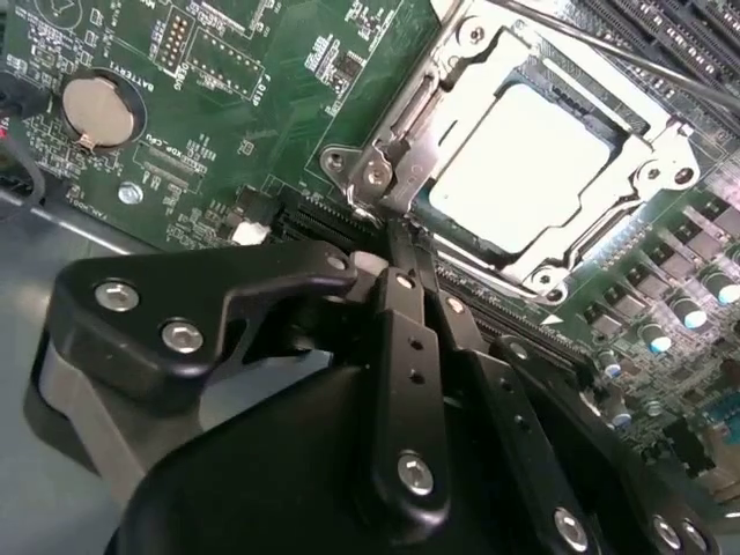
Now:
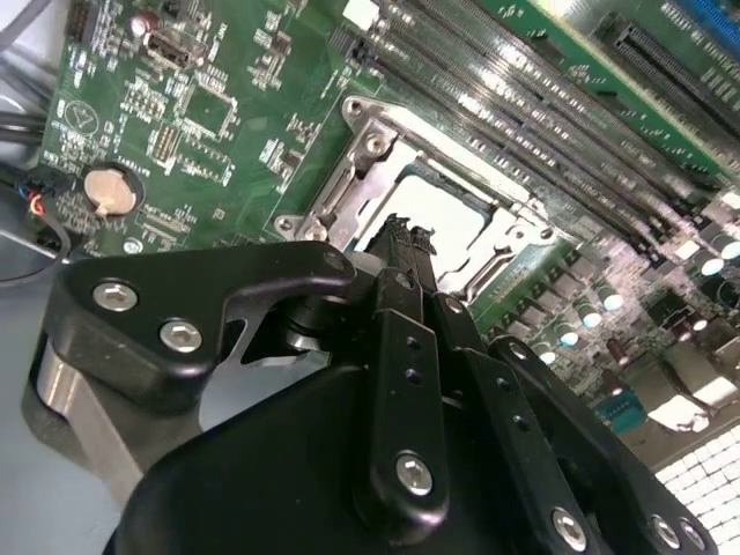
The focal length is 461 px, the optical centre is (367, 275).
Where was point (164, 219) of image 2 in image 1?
[173, 155]
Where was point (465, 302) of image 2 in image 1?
[566, 269]
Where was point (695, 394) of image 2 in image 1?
out of view
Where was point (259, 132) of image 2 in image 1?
[306, 24]
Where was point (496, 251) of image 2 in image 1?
[617, 198]
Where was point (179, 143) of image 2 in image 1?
[195, 42]
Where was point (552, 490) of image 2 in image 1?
on the gripper
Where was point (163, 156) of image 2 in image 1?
[172, 61]
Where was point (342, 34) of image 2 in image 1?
out of view
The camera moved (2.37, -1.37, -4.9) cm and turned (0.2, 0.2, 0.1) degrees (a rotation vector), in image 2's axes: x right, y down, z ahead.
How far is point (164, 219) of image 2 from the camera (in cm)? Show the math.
Match in image 1: (173, 155)
Lens distortion: small
With the camera's turn undone = (173, 155) rotated by (-0.2, -0.2, -0.1) degrees = (171, 157)
Parallax in y = 157 - 219 = -62 px
Pixels from centre = 157 - 275 = -118 px
Depth = (focal length * move down - pixels from centre * move ahead) / parallax = (461 * (-1.37) - (-118) * (-4.9)) / (-62) = (-631.57 - 578.2) / (-62) = -1209.77 / (-62) = 19.5 cm
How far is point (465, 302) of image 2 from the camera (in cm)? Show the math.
Match in image 1: (566, 269)
Lens distortion: small
With the camera's turn undone = (566, 269) rotated by (-0.2, -0.2, -0.1) degrees = (564, 270)
Parallax in x = 564 - 465 = 99 px
Pixels from centre = 564 - 367 = 197 px
Depth = (focal length * move right - pixels from centre * move ahead) / parallax = (461 * 2.37 - 197 * (-4.9)) / 99 = (1092.57 - (-965.3)) / 99 = 2057.87 / 99 = 20.8 cm
